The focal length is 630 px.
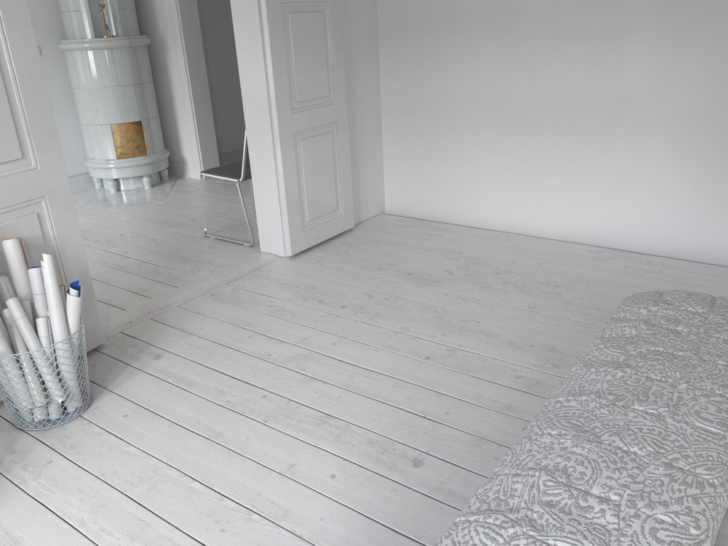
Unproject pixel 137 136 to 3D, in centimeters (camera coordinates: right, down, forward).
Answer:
(-206, -122, 572)

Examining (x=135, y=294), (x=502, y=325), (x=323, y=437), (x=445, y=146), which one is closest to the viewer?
(x=323, y=437)

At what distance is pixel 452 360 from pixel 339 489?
2.93 feet

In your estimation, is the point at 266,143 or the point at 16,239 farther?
the point at 266,143

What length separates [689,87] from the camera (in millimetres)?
3368

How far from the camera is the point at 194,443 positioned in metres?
2.27

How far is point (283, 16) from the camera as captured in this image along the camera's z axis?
3.54 m

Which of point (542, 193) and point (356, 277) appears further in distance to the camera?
point (542, 193)

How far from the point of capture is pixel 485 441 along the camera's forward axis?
7.19 feet

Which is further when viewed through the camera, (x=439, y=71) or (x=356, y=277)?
(x=439, y=71)

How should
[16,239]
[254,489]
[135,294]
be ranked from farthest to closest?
[135,294] > [16,239] > [254,489]

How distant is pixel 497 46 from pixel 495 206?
40.4 inches

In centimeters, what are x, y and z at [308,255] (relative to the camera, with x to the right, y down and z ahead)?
(-36, -10, 402)

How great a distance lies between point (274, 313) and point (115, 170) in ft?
10.7

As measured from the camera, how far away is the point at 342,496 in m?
1.98

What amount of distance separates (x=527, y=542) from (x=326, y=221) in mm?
3309

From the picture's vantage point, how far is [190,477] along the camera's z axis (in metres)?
2.11

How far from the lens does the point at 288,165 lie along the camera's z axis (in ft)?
12.4

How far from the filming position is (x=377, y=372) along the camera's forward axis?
105 inches

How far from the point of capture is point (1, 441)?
2.35 metres

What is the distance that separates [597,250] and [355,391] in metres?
2.04

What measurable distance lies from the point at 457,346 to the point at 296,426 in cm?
86

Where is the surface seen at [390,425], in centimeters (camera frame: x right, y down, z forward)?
(10, 57, 231)
